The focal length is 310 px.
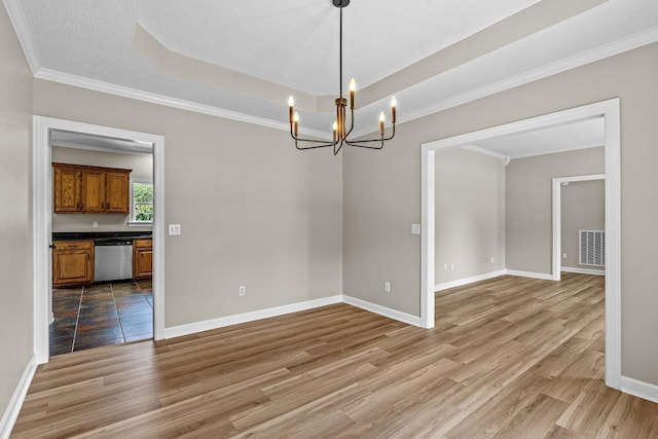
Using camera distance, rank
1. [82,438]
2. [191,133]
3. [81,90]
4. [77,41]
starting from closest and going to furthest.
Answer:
[82,438], [77,41], [81,90], [191,133]

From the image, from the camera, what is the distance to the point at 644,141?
2232 mm

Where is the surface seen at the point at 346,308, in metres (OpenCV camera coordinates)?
(0.26, 1.29, 4.52)

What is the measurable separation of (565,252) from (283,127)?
7.33 m

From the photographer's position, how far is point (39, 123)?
2.76 metres

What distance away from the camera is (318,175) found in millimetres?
4613

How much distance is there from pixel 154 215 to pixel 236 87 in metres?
1.60

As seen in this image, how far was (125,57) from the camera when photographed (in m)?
2.58

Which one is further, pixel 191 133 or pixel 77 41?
pixel 191 133

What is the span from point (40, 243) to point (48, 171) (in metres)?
0.66

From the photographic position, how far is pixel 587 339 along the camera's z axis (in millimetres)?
3367

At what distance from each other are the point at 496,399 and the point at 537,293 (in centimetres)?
390

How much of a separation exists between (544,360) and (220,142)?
406 centimetres

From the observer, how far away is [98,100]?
3.04m

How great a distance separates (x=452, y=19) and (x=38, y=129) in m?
3.57

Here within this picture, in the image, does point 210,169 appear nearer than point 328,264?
Yes

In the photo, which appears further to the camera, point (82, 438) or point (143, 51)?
point (143, 51)

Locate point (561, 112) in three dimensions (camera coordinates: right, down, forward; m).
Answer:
(1.94, -0.89, 2.62)

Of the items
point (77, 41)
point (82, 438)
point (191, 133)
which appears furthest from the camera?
point (191, 133)

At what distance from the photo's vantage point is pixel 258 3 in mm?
2186

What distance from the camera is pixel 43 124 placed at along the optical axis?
2.78 metres

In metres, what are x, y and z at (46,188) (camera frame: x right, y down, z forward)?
(-2.55, -0.28, 2.83)

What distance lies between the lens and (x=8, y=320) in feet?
6.58
